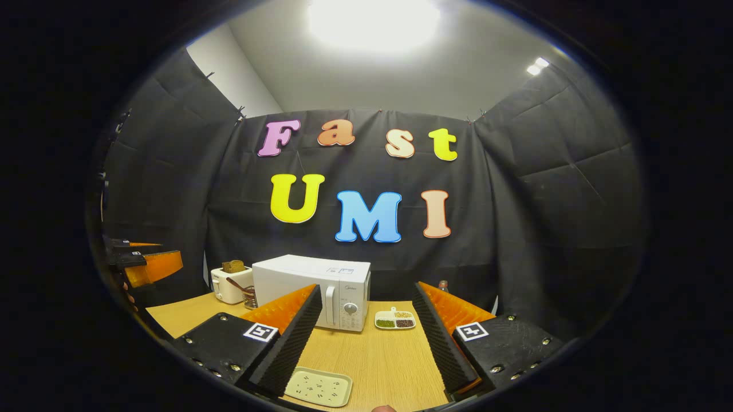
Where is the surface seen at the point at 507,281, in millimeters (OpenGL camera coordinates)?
(704, -410, -668)

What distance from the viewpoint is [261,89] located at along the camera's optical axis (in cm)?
180.0

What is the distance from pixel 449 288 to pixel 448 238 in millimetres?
321

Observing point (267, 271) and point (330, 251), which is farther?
point (330, 251)

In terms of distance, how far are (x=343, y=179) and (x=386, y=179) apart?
0.24 metres

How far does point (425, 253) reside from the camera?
935 millimetres

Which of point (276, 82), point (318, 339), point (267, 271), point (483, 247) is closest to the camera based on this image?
point (318, 339)

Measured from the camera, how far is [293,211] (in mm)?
985

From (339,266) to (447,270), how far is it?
60.0 centimetres

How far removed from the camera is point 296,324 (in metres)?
0.08

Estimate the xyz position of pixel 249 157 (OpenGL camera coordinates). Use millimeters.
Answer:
(-831, 427, -1056)

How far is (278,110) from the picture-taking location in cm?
231.8

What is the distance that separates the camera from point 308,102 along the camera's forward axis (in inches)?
91.61

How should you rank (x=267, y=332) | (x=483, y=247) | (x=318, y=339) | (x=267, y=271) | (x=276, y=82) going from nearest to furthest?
(x=267, y=332), (x=318, y=339), (x=267, y=271), (x=483, y=247), (x=276, y=82)

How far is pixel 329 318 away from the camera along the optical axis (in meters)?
0.51

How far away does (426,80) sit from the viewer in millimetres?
1766

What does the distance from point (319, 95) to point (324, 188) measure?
7.286ft

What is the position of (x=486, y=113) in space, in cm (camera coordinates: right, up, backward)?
(83.2, 77.1, -92.2)

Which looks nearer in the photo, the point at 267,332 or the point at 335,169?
the point at 267,332

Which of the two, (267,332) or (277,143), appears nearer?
(267,332)

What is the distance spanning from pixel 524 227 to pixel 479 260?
339mm

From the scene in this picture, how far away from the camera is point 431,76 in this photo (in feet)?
5.47

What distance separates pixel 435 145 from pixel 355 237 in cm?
83.4
